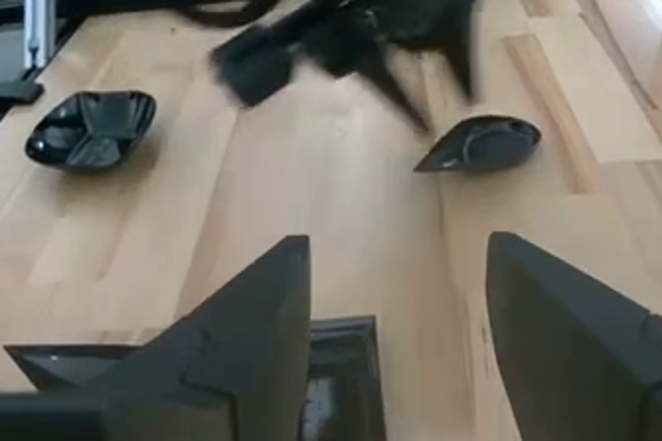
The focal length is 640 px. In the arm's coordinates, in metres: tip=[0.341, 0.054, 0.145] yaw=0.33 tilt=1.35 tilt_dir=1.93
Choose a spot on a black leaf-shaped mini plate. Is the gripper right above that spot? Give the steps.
Black leaf-shaped mini plate: pixel (479, 147)
Going straight down, the gripper lands: below the image
Gap right in the image ≈ 0.052 m
Gap up in the image ≈ 0.237 m
Image right, in the arm's axes = (cos(yaw), sin(yaw)) = (cos(0.33), sin(0.33)) = (0.946, 0.324)
Image up, in the arm's axes = (-sin(yaw), cos(yaw)) = (-0.324, 0.946)
Move = gap right · image right + gap up · image up = 0.052 · (0.946, 0.324) + 0.237 · (-0.324, 0.946) = (-0.028, 0.241) m
New position = tip + move = (0.341, 0.054) + (-0.028, 0.241) = (0.313, 0.295) m
Distance to move = √((-0.028)² + 0.241²) = 0.243 m
Lined up (within 0.02 m)? 0.243 ≥ 0.02, so no
